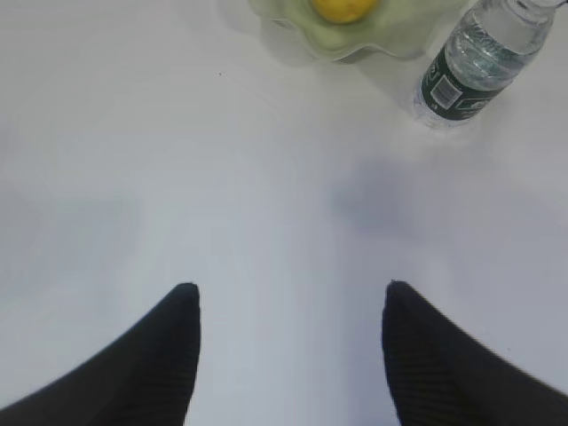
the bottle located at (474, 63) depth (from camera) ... 319 mm
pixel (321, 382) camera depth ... 357 mm
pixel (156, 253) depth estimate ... 379 mm
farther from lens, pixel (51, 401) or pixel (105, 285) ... Pixel (105, 285)
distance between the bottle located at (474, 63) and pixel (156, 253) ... 293 mm
